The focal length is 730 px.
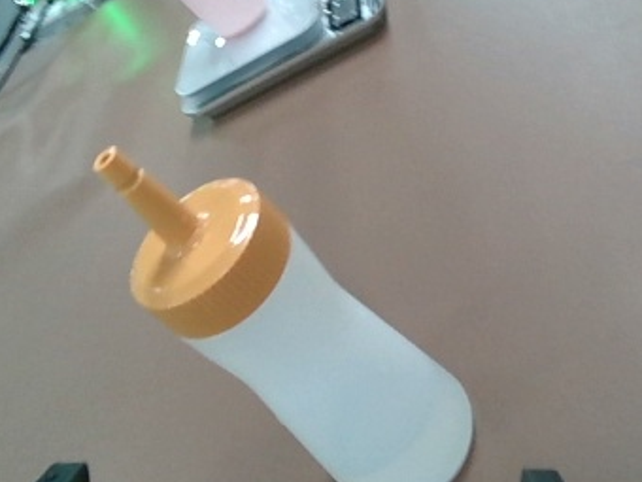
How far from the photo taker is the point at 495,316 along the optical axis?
13.91 inches

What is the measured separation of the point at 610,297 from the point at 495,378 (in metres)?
0.064

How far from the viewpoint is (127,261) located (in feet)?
1.901

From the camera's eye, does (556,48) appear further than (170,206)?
Yes

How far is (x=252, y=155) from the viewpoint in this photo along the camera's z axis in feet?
1.906

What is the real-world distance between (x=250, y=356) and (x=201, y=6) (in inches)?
18.08

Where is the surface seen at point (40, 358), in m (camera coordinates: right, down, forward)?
(-0.208, 0.087, 0.558)

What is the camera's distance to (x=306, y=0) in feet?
2.062

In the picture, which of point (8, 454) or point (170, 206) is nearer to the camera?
point (170, 206)

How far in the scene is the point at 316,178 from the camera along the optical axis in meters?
0.512

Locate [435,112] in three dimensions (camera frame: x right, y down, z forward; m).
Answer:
(0.077, -0.087, 0.487)

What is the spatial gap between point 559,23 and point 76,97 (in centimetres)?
62.3

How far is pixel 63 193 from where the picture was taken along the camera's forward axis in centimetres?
73.0

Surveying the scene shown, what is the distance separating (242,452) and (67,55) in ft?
2.679

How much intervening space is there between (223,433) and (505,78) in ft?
0.921

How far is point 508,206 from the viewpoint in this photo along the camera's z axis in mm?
395

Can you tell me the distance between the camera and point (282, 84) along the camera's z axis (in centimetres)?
63.2

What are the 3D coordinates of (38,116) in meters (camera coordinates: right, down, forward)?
(-0.354, -0.158, 0.932)

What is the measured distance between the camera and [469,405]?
324 mm

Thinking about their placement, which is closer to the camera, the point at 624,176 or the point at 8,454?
the point at 624,176

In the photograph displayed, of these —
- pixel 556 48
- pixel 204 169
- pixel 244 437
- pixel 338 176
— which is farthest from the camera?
pixel 204 169

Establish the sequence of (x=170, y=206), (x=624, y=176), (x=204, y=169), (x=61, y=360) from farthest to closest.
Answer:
1. (x=204, y=169)
2. (x=61, y=360)
3. (x=624, y=176)
4. (x=170, y=206)

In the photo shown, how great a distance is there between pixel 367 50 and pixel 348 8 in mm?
47
